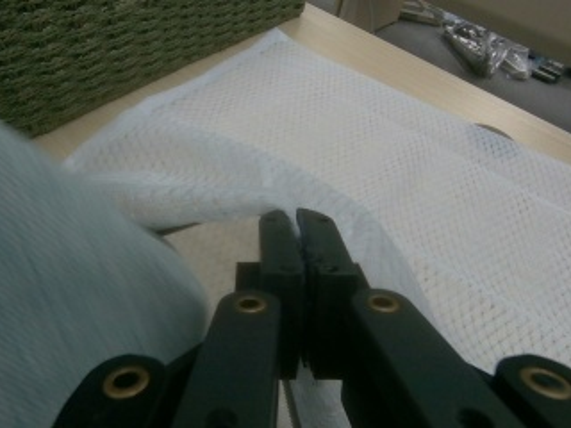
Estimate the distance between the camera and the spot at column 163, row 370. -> roughly 5.8 centimetres
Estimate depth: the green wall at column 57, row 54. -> roughly 23.9 centimetres
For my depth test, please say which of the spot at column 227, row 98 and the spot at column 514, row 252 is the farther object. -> the spot at column 227, row 98
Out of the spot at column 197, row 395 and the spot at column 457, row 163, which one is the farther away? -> the spot at column 457, row 163
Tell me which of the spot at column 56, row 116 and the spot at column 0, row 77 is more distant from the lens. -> the spot at column 56, row 116
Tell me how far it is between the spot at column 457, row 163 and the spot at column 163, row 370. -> roughly 33.0 centimetres
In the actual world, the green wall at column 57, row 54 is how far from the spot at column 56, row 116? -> roughly 4.8 centimetres
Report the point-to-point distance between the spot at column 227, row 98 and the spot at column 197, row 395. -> roughly 31.0 centimetres
